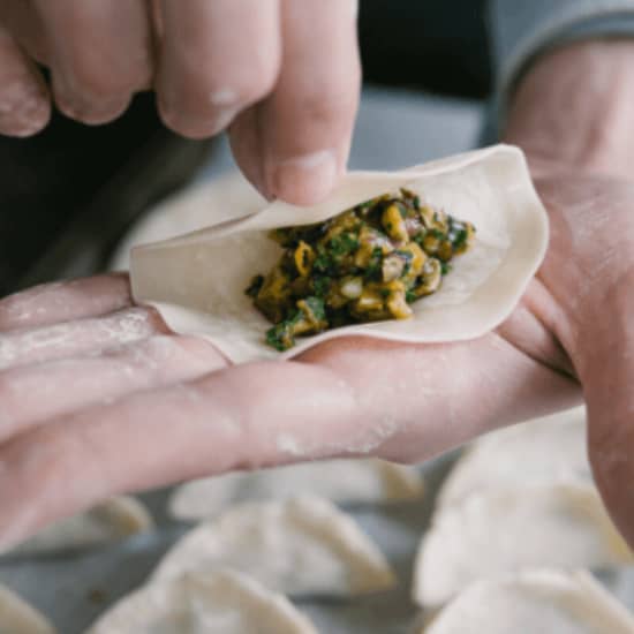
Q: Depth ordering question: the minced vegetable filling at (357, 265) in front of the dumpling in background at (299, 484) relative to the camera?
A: yes
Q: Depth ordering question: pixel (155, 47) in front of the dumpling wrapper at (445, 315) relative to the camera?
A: yes
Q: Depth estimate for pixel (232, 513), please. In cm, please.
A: about 35.2 cm
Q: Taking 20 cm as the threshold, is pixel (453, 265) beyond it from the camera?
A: yes
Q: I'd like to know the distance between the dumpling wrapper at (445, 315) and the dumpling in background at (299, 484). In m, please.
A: about 0.102 m
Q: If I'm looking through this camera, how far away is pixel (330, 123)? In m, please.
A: about 0.236 m
